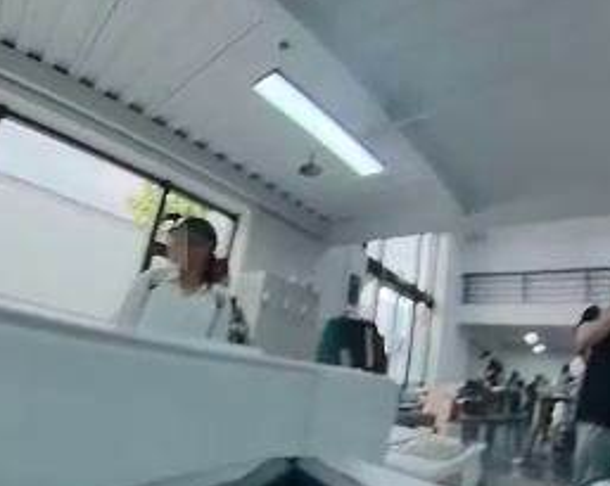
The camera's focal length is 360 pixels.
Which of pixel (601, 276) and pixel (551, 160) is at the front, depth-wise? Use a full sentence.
Pixel (601, 276) and pixel (551, 160) differ in depth, and the closer of them is pixel (551, 160).
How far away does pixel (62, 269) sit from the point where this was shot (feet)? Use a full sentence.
From the viewpoint of this photo, pixel (62, 269) is 8.9 feet away.
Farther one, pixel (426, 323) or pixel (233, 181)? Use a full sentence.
Looking at pixel (426, 323) and pixel (233, 181), the one further back is pixel (426, 323).
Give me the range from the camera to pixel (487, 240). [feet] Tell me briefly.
The camera is separated from pixel (487, 240) by 16.4 feet.
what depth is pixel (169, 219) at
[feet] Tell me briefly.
The camera's distance to pixel (169, 219) comes out to 11.6 feet.
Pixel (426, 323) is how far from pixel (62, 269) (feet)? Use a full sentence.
The actual distance between pixel (62, 269) and pixel (426, 323) is close to 14.7 feet.
